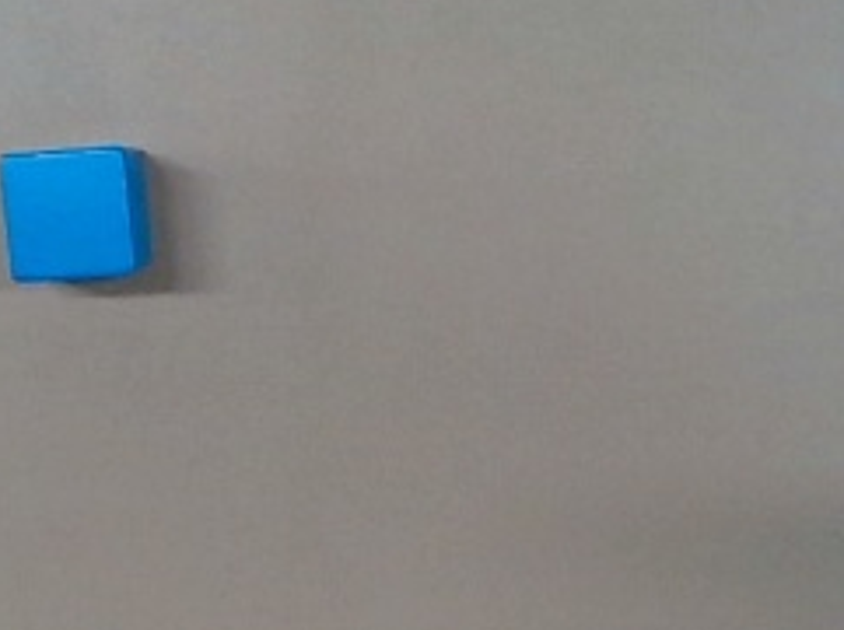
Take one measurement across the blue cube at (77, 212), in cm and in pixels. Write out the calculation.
Actual size ≈ 5.3 cm
Opposite edges: (72, 147), (84, 286)
Size in the image = √((84 − 72)² + (286 − 147)²) = 140 px
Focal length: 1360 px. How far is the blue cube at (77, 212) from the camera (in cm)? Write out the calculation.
Depth = focal length × actual size ÷ size in the image = 1360 × 5.3 ÷ 140 = 51.5 cm
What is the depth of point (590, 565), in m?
0.592
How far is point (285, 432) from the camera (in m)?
0.586
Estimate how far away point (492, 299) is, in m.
0.574
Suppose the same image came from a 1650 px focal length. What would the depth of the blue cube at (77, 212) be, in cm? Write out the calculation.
Depth = focal length × actual size ÷ size in the image = 1650 × 5.3 ÷ 140 = 62.5 cm
